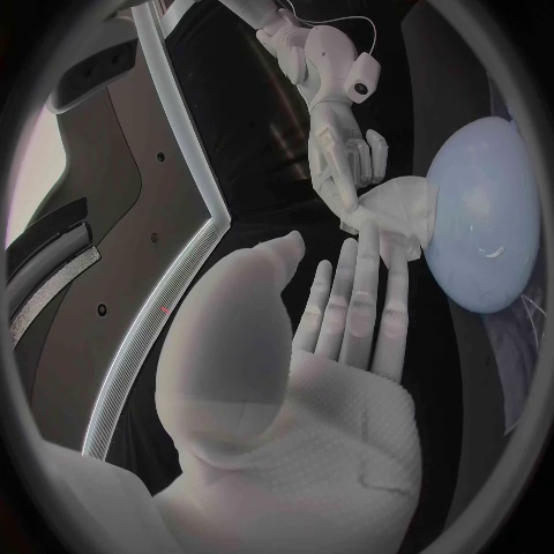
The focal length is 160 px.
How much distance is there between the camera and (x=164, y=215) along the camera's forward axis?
1.047m

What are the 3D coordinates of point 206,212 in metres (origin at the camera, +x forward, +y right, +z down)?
(1.381, -0.706, -0.504)

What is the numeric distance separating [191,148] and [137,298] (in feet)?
3.774

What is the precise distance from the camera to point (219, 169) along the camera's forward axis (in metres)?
1.353

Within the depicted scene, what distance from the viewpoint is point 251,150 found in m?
1.114

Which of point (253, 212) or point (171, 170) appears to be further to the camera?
point (253, 212)

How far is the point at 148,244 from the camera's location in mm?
957

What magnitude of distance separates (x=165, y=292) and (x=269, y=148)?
3.987 ft

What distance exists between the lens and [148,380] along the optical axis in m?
0.772

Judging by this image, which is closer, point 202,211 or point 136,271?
point 136,271

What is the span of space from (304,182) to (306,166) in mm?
105

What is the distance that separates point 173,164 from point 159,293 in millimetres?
882

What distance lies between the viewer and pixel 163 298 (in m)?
1.053

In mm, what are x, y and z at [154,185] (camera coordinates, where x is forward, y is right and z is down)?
(934, -992, -589)

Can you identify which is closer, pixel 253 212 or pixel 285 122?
pixel 285 122

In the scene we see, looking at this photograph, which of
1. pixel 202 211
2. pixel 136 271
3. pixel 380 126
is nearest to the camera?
pixel 380 126

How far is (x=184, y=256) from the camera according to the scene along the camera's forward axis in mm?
1217

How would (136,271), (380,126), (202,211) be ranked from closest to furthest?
(380,126), (136,271), (202,211)

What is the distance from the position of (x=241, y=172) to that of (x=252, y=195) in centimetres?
19.7

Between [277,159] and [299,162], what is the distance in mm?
173

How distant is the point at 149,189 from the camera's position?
2.982ft

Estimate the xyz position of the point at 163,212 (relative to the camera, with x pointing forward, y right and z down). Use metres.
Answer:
(1.035, -0.939, -0.423)

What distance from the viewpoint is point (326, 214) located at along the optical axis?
105.9cm
